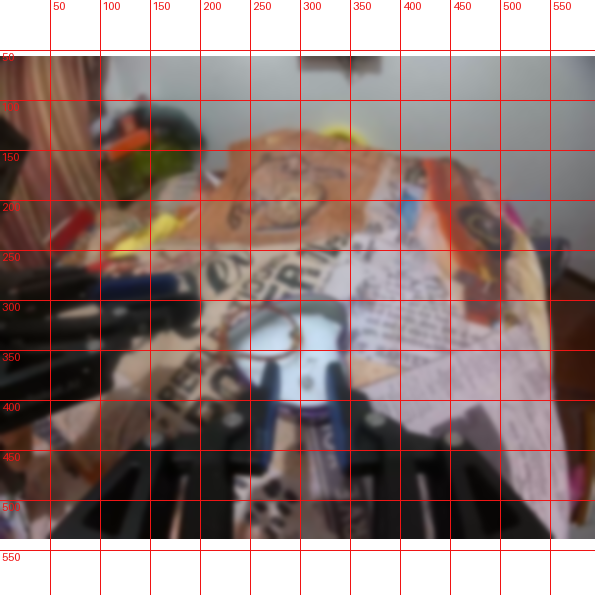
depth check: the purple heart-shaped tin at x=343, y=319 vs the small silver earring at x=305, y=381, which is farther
the purple heart-shaped tin
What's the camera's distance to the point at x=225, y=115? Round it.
124 cm
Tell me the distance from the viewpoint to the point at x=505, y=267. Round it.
40 cm
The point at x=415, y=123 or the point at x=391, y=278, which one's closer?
the point at x=391, y=278
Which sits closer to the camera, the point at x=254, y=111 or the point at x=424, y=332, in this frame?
the point at x=424, y=332
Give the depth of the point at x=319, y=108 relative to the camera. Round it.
108 cm
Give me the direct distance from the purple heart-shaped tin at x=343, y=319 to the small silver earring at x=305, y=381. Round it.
6 cm
